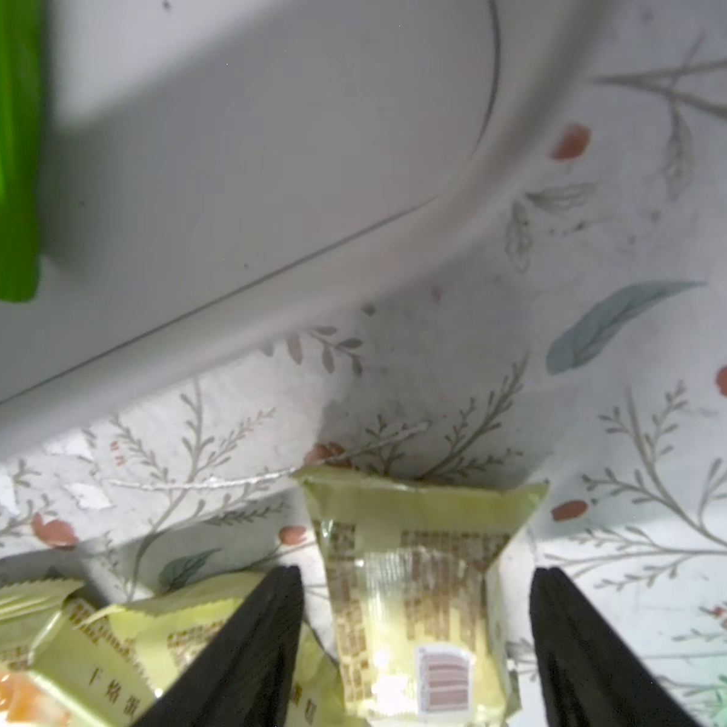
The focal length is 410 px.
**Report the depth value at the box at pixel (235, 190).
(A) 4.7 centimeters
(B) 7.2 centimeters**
(B) 7.2 centimeters

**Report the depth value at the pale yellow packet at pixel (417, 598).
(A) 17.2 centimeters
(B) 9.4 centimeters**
(B) 9.4 centimeters

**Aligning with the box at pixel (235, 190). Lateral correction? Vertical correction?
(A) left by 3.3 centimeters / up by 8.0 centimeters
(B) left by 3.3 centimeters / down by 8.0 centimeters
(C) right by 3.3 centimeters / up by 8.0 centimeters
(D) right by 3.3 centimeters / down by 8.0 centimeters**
(A) left by 3.3 centimeters / up by 8.0 centimeters

